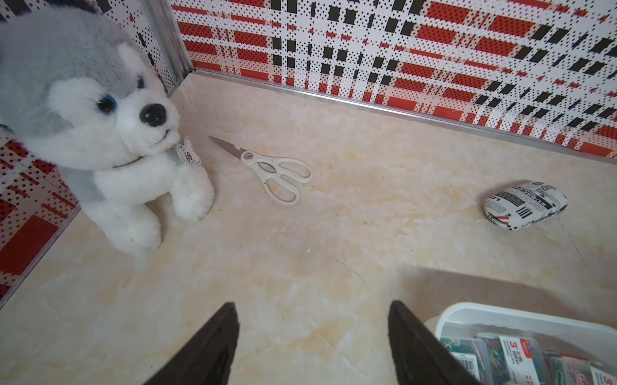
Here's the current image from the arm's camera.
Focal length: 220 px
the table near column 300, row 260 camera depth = 299 millimetres
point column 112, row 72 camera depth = 161 millimetres
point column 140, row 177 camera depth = 225 millimetres
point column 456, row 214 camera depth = 367 millimetres
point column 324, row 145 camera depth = 412 millimetres
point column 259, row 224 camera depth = 318 millimetres
